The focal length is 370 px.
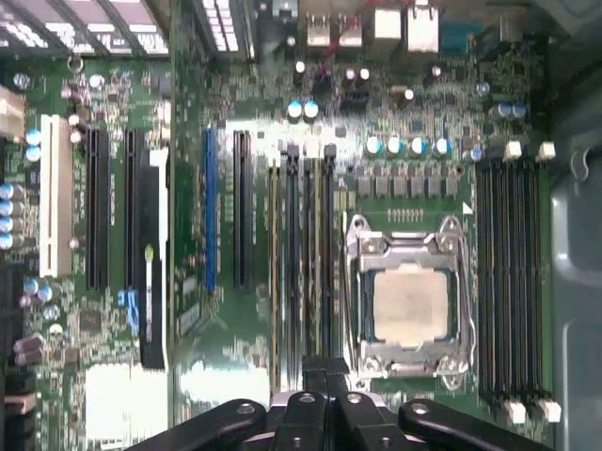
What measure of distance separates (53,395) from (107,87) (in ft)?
0.584

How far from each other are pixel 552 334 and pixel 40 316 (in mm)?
300

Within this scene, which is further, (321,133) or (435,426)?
(321,133)

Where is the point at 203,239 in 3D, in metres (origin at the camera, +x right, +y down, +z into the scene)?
(-0.050, 0.004, 0.195)

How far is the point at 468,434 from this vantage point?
0.094m

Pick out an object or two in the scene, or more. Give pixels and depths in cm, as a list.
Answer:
- motherboard (112, 102): 21.4 cm
- processor socket (403, 300): 21.3 cm

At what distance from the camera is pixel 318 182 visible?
21.6cm

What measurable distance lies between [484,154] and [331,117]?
0.094 meters

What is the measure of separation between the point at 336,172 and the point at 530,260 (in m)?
0.128

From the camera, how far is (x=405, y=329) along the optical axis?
0.698ft

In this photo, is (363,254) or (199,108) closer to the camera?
(199,108)

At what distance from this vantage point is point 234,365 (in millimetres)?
214

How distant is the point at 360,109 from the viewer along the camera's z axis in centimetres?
22.2

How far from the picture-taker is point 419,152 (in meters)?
0.215

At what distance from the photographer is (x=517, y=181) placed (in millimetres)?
221

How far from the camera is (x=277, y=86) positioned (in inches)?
8.63

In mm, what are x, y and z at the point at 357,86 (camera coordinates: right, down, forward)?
(34, -85, 218)

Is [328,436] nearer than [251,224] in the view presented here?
Yes
